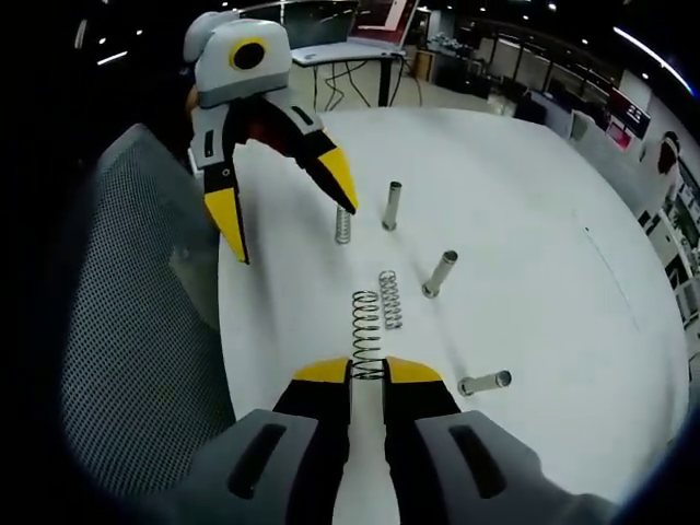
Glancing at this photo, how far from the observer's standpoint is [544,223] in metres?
0.28

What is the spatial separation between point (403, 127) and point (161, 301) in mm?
504

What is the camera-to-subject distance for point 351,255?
236 mm

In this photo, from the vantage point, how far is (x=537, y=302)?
0.673 feet

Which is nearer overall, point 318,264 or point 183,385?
point 183,385

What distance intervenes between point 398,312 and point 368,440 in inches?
4.49

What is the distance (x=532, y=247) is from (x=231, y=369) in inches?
14.82

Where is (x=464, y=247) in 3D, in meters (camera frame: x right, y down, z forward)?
(0.121, -0.014, 0.246)

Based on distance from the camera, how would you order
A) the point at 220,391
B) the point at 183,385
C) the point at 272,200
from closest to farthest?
the point at 183,385, the point at 220,391, the point at 272,200

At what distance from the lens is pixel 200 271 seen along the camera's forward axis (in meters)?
0.23

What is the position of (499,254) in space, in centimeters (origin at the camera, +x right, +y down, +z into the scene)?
(16.9, -0.7, 24.2)

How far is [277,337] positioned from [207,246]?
0.16m

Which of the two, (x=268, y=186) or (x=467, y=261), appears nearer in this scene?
(x=467, y=261)

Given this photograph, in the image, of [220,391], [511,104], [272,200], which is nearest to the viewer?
[220,391]

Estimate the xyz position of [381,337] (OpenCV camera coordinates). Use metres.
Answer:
(0.019, 0.065, 0.188)

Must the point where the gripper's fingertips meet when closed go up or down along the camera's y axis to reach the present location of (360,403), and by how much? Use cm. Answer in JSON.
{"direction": "down", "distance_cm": 4.9}

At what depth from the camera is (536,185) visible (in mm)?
349

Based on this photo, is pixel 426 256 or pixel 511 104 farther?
pixel 511 104

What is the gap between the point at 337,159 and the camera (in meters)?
0.16

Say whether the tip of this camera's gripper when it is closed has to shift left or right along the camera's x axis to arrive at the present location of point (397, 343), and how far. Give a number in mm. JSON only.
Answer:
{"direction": "right", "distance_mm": 29}

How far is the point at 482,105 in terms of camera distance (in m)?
3.02

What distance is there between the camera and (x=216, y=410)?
151 mm

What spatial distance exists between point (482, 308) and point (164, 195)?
0.37 m

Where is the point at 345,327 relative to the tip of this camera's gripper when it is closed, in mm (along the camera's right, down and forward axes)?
(-15, -4, 67)

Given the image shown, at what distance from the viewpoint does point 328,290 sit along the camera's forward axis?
21.3cm

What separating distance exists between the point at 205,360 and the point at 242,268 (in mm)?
107

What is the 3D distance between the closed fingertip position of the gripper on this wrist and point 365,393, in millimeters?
55
